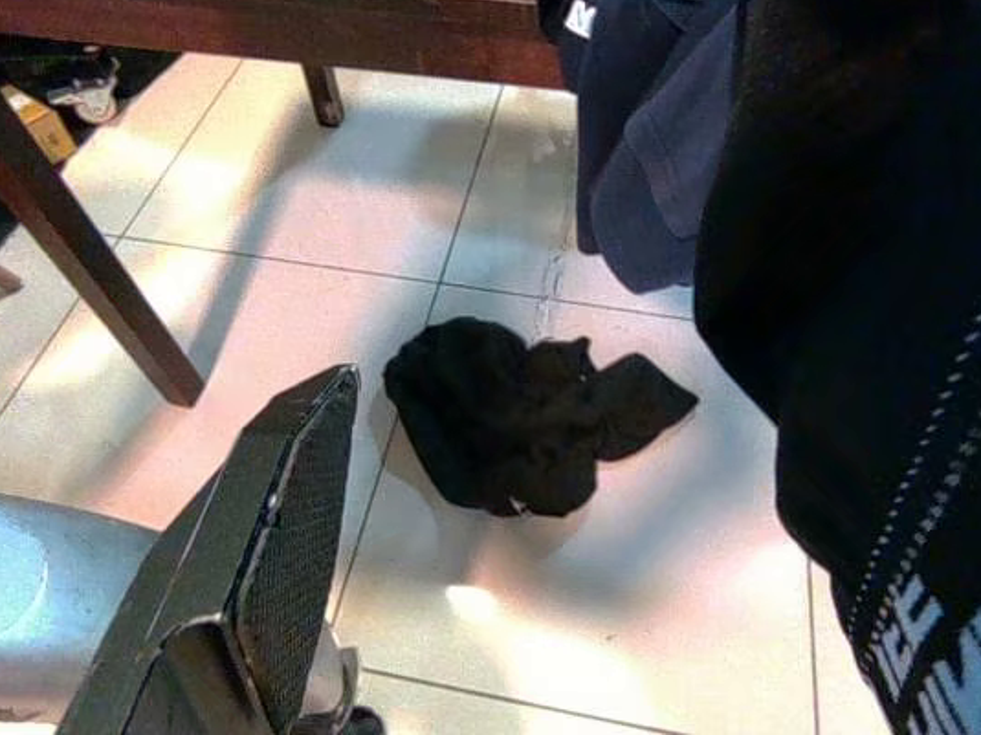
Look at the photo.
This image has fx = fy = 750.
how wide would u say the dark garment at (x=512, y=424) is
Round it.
0.32 m.
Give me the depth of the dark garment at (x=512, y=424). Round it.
0.92 m.
